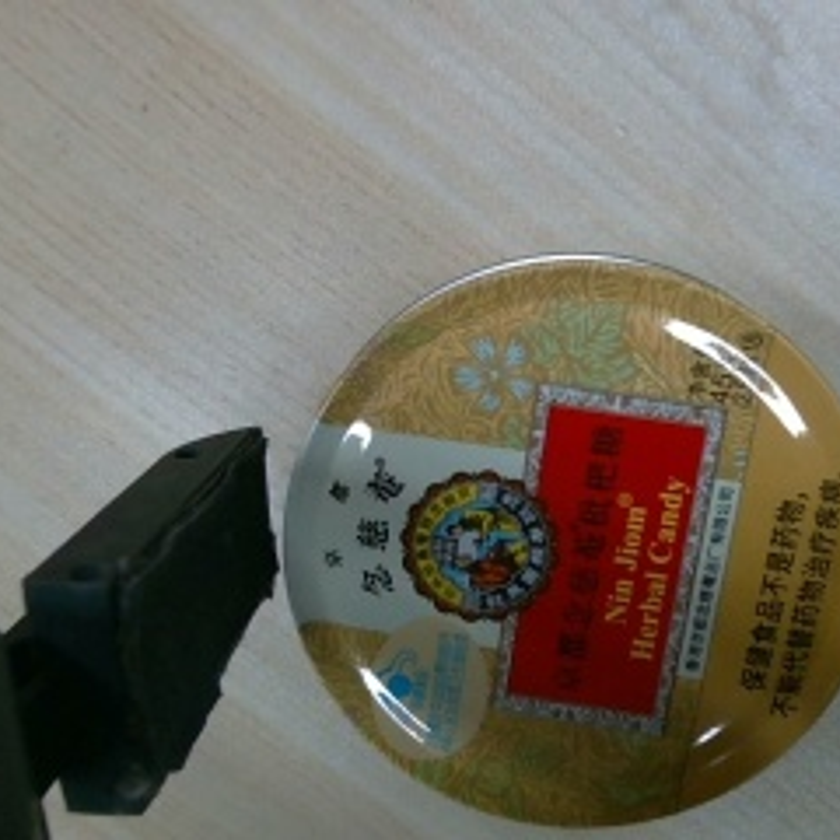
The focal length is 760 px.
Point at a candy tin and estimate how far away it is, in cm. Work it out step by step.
Position in the image: (582, 533)
Edges: (458, 794), (711, 287)
Span in pixels = √((711 − 458)² + (794 − 287)²) = 567 px
True span ≈ 6.8 cm
Depth = focal length × true span / span in pixels = 760 × 6.8 / 567 = 9.1 cm
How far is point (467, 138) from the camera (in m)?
0.104
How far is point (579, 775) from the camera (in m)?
0.093
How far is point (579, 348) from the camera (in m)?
0.085
